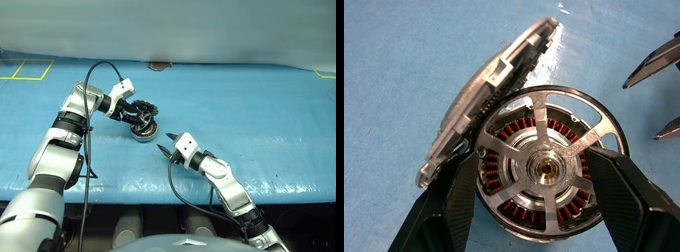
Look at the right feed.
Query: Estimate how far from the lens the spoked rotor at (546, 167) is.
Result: Approximately 11.3 centimetres.
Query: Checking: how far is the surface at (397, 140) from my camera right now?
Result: Approximately 16.3 centimetres.
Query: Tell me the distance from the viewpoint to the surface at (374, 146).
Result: Approximately 15.9 centimetres.
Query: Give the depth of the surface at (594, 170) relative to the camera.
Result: Approximately 9.2 centimetres.
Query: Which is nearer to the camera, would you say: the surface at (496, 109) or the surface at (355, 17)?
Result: The surface at (496, 109).
